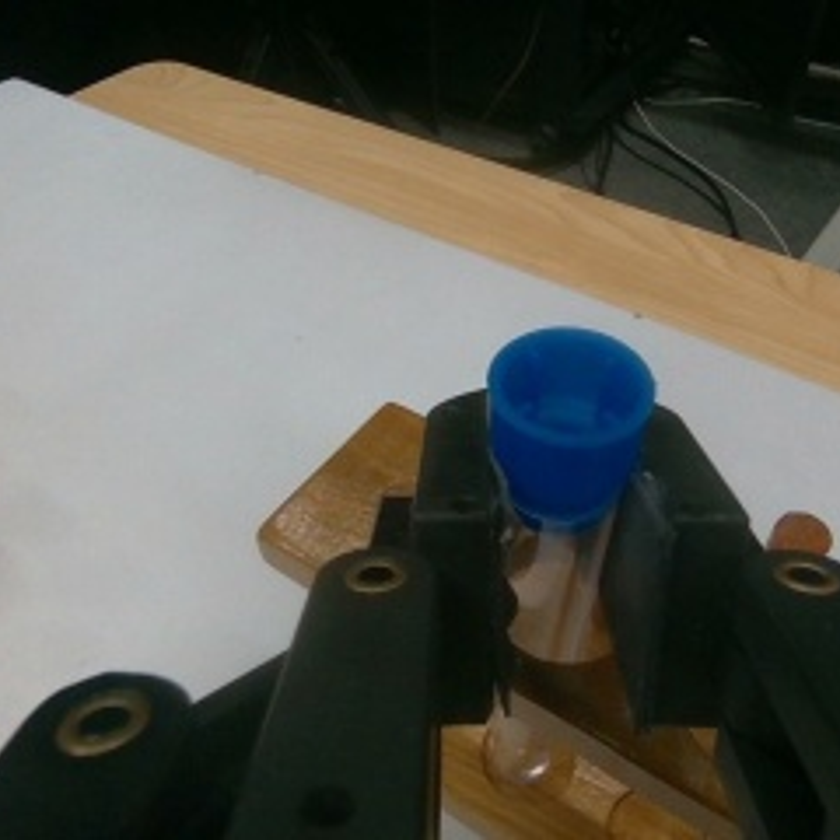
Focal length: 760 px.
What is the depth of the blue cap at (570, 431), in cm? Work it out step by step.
Real size ~ 1.9 cm
Edge pixels: (570, 330), (570, 526)
Apparent size = 526 - 330 = 196 px
Depth = focal length * real size / apparent size = 760 * 1.9 / 196 = 7.4 cm
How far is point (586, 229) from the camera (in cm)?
36.2
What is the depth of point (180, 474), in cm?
23.8
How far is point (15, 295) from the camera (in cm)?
30.2
